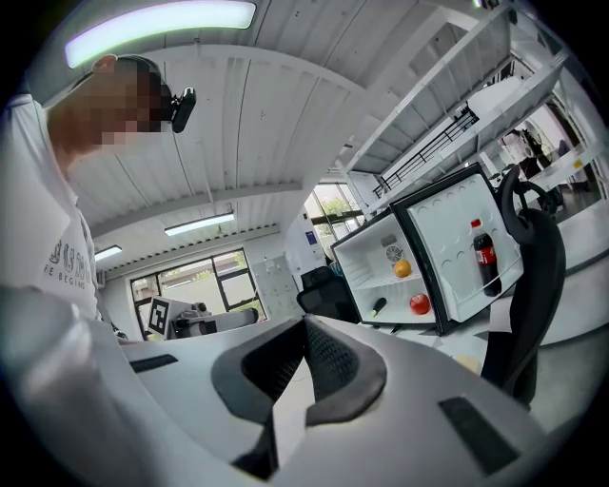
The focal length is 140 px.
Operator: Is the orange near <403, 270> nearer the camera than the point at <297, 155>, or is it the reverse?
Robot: The orange near <403, 270>.
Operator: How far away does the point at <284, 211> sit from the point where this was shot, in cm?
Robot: Approx. 365.6cm.
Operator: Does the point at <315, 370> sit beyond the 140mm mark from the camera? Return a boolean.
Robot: False
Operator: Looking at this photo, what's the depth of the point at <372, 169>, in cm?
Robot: Approx. 129.8cm.
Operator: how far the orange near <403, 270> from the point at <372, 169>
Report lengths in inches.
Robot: Approx. 48.5in.
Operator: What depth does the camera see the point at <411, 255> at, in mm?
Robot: Approx. 582mm.
